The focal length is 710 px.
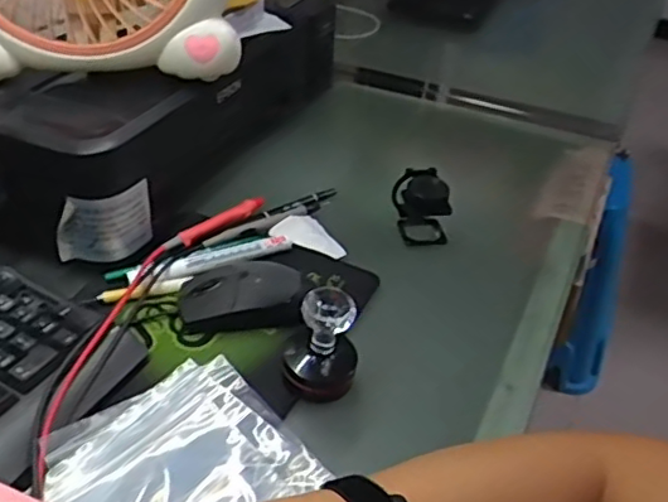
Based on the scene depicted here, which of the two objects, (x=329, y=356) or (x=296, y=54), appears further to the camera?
(x=296, y=54)

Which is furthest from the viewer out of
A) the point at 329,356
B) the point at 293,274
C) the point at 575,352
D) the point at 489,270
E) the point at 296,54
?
the point at 575,352

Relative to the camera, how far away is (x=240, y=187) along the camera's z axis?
99.0 cm

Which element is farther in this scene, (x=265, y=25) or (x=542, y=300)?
(x=265, y=25)

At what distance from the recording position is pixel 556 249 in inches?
27.36

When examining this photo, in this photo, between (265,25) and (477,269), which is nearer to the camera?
(477,269)

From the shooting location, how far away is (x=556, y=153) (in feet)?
2.94

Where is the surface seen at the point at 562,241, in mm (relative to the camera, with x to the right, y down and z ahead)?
(229, -9, 712)

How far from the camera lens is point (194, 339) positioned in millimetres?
547

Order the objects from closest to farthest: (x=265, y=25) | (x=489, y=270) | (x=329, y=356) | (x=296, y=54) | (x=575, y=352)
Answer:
(x=329, y=356) < (x=489, y=270) < (x=265, y=25) < (x=296, y=54) < (x=575, y=352)

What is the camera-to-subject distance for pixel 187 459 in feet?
1.49

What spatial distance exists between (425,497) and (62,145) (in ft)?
1.22

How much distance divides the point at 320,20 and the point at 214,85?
0.24m

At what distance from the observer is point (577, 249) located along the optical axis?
746 mm

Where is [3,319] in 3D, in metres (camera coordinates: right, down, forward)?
(-0.231, 0.048, 0.497)

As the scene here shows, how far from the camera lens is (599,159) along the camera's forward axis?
0.90 m

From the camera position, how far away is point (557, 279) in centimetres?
66.7

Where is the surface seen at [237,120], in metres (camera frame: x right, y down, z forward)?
(-0.125, -0.169, 0.921)

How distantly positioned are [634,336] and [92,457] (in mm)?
1431

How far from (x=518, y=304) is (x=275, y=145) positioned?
44.2 centimetres

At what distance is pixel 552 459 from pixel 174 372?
0.827 ft

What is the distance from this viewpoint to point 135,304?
565mm

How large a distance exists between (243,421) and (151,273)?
0.17 metres
